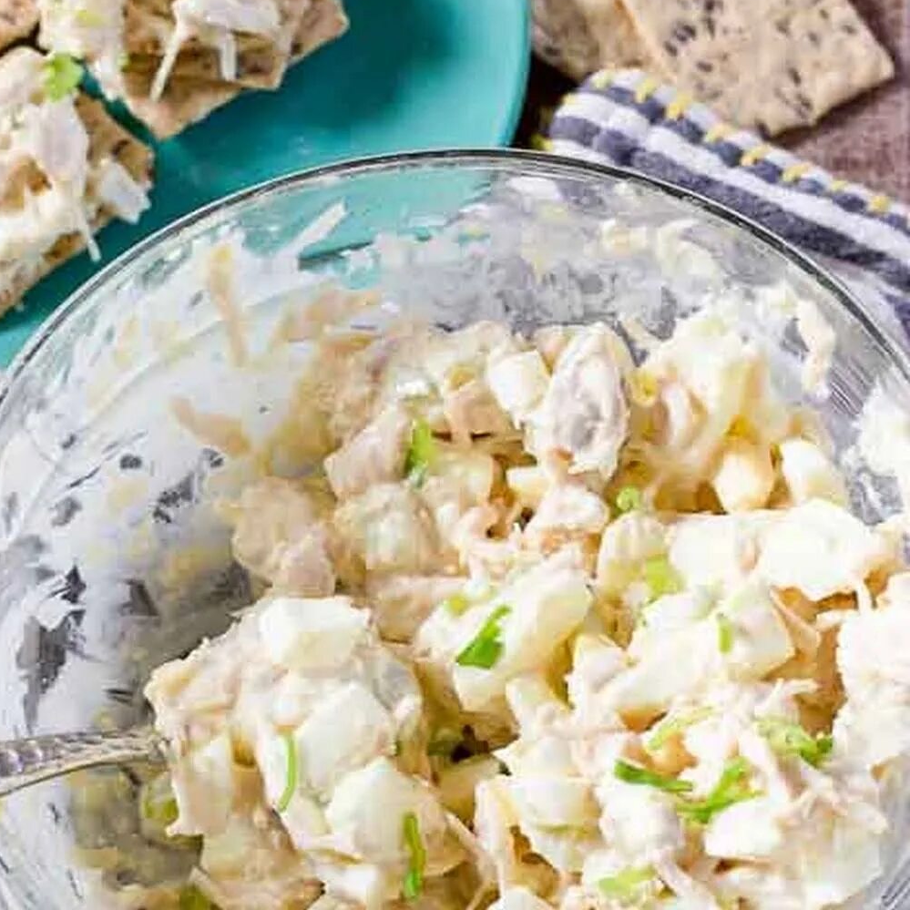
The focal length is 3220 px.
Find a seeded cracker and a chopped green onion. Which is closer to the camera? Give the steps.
Seeded cracker: at (750, 18), depth ≈ 67.9 cm
Chopped green onion: at (720, 793), depth ≈ 50.7 cm
Depths: 50.7 < 67.9
Closer to the camera: chopped green onion
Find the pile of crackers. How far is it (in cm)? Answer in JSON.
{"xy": [153, 9], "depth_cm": 66.1}
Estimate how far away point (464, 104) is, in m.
0.663
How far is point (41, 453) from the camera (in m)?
0.560
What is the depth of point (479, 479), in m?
0.551
